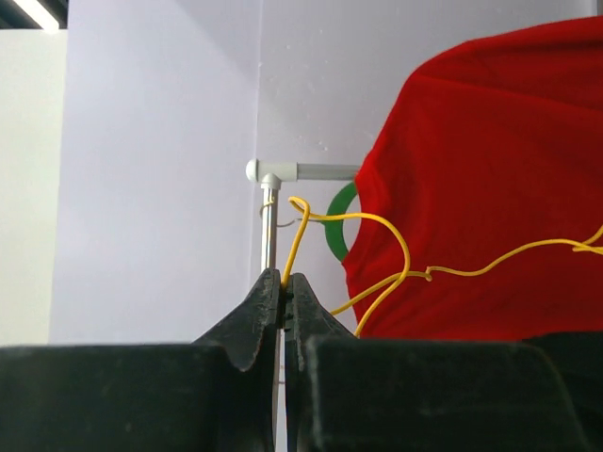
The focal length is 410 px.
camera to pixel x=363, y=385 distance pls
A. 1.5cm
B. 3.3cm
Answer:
B. 3.3cm
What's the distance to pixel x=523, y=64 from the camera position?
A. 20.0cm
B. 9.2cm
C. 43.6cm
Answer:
C. 43.6cm
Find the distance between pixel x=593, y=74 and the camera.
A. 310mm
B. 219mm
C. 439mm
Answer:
C. 439mm
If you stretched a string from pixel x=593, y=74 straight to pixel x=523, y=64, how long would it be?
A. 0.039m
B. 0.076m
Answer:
B. 0.076m
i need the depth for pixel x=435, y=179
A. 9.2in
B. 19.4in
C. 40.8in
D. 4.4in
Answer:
B. 19.4in
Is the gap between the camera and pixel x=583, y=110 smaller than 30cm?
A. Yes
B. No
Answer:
B. No
